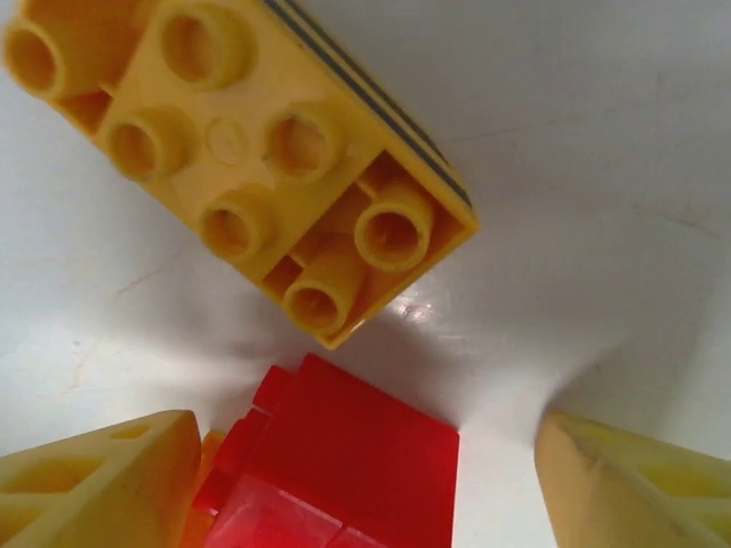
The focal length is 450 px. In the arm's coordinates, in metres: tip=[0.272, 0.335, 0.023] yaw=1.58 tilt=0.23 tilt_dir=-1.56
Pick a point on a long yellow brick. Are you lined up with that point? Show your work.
Long yellow brick: pixel (240, 160)
Spot straight below the gripper: (369, 434)
Offset right in the picture ≈ -0.014 m
Offset up in the picture ≈ 0.059 m
Picture right, in the arm's axes = (cos(yaw), sin(yaw)) = (cos(1.58), sin(1.58)) = (-0.009, 1.000)
Picture up, in the arm's axes = (-sin(yaw), cos(yaw)) = (-1.000, -0.009)
Move = offset right × picture right + offset up × picture up = -0.014 × (-0.009, 1.000) + 0.059 × (-1.000, -0.009) = (-0.059, -0.015) m
New position = tip + move = (0.272, 0.335) + (-0.059, -0.015) = (0.213, 0.320) m
Length of the move = √((-0.059)² + (-0.015)²) = 0.061 m
Lined up (within 0.02 m)? 0.061 ≥ 0.02, so no
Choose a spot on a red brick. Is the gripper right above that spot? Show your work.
Red brick: pixel (343, 445)
Spot straight below the gripper: (369, 434)
Offset right in the picture ≈ -0.003 m
Offset up in the picture ≈ 0.007 m, after correcting for the viewing angle (in raw pixels, the point is below the landing spot)
Picture right, in the arm's axes = (cos(yaw), sin(yaw)) = (cos(1.58), sin(1.58)) = (-0.009, 1.000)
Picture up, in the arm's axes = (-sin(yaw), cos(yaw)) = (-1.000, -0.009)
Move = offset right × picture right + offset up × picture up = -0.003 × (-0.009, 1.000) + 0.007 × (-1.000, -0.009) = (-0.007, -0.003) m
New position = tip + move = (0.272, 0.335) + (-0.007, -0.003) = (0.265, 0.332) m
Length of the move = √((-0.007)² + (-0.003)²) = 0.008 m
Lined up (within 0.02 m)? 0.008 < 0.02, so yes
